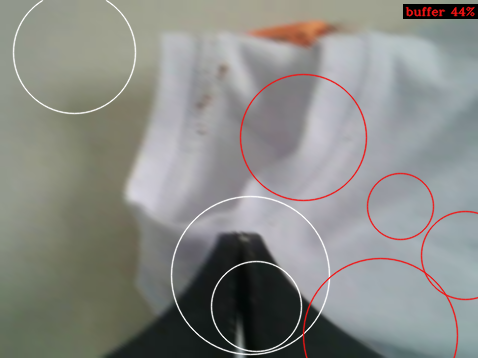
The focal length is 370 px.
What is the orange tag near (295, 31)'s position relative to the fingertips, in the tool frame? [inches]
Right by 1.1 inches, up by 2.7 inches, forward by 3.7 inches

